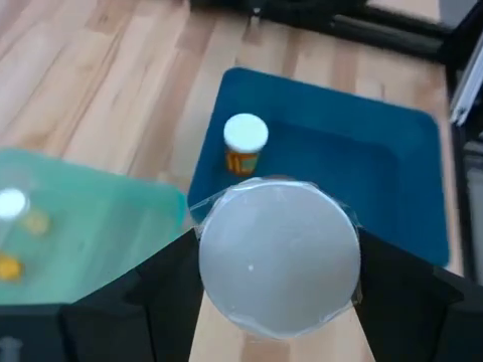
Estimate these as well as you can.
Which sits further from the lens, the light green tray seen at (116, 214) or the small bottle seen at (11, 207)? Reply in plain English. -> The light green tray is the farther one.
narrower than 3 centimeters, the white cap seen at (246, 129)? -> no
